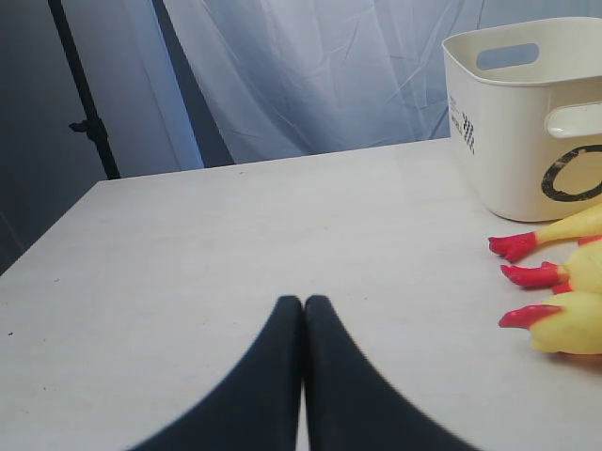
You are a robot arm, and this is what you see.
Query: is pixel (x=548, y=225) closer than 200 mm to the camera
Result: nope
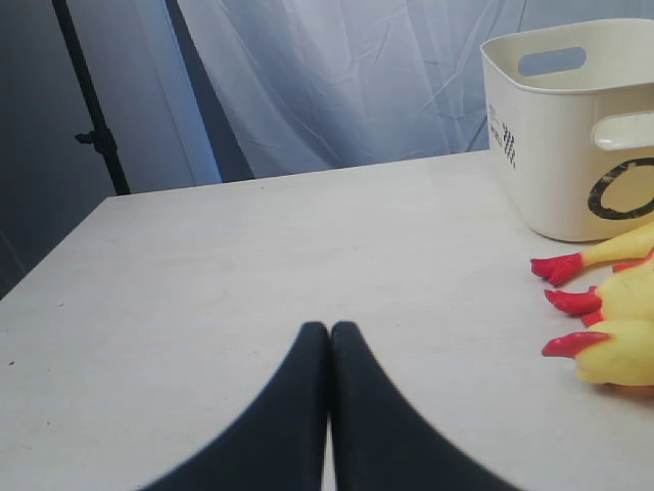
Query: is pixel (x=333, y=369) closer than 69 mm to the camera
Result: nope
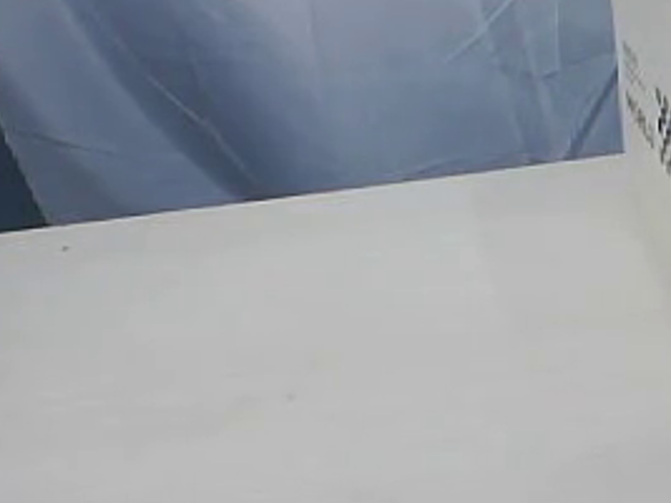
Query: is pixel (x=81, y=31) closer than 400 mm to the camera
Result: nope
